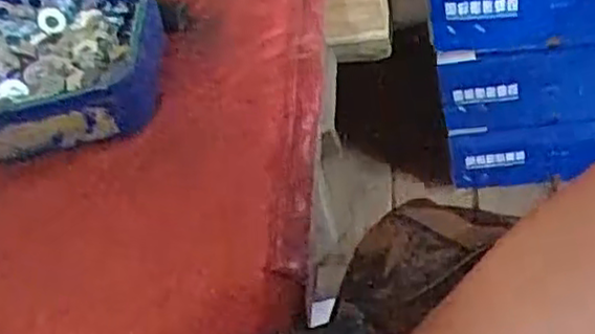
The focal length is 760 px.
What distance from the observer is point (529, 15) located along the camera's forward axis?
801 mm

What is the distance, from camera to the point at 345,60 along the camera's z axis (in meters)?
0.840

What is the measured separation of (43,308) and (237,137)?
16.6cm

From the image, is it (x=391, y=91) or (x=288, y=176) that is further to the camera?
(x=391, y=91)

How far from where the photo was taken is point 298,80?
59.1 cm

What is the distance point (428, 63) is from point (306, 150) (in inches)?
13.87

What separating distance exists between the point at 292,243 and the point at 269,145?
2.99 inches

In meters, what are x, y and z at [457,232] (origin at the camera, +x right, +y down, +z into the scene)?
(0.094, 0.039, 0.440)

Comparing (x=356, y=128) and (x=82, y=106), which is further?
(x=356, y=128)

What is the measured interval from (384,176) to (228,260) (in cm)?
57.4

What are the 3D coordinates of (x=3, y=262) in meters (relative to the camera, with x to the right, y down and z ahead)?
(-0.191, 0.063, 0.550)

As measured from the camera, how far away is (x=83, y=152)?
590 mm

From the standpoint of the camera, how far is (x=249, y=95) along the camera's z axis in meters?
0.584

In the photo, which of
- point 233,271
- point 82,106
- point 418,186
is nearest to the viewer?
point 233,271

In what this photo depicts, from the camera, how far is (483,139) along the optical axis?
97.5 cm

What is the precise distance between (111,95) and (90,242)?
0.101m

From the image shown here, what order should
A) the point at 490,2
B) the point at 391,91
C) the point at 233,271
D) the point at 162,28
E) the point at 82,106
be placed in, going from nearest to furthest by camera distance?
the point at 233,271
the point at 82,106
the point at 162,28
the point at 490,2
the point at 391,91

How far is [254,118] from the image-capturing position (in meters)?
0.573

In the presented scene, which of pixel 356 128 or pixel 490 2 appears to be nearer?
pixel 490 2

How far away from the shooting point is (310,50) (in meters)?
0.622

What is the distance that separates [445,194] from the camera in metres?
1.070

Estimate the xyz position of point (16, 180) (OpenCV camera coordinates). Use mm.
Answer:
(-198, 9, 592)

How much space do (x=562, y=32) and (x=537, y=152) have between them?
0.712ft
